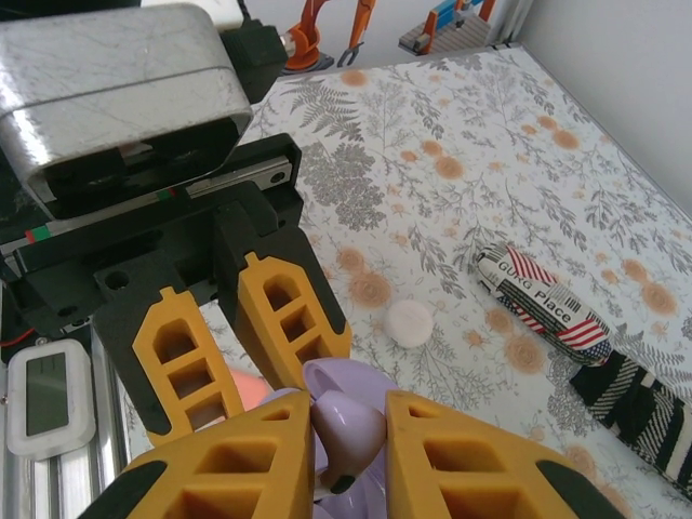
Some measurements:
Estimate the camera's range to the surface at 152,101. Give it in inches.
Depth: 3 in.
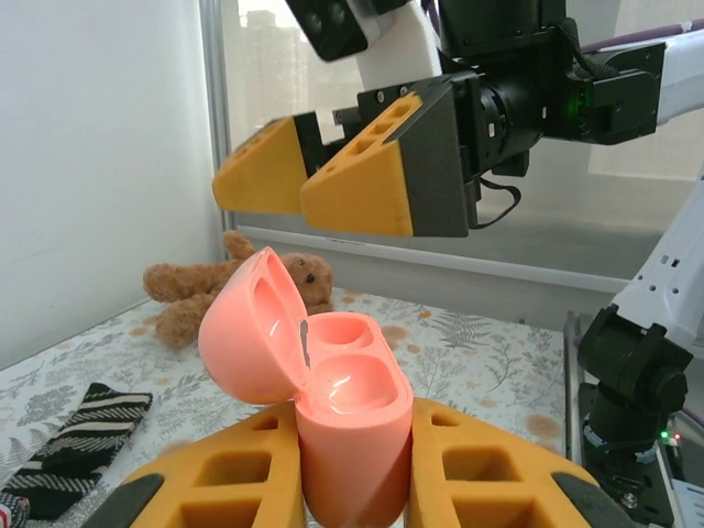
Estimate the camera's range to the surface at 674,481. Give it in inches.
Depth: 17 in.
